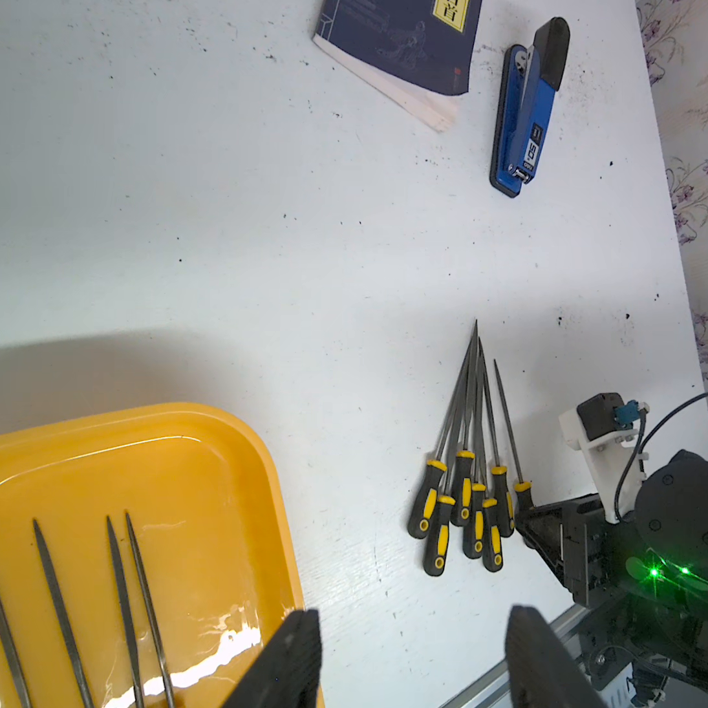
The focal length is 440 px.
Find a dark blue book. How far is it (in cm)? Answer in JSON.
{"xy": [409, 41], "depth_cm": 37.7}
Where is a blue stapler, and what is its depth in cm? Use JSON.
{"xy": [530, 68], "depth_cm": 43.2}
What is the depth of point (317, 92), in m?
0.349
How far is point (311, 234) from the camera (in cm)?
33.9
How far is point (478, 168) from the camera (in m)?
0.435
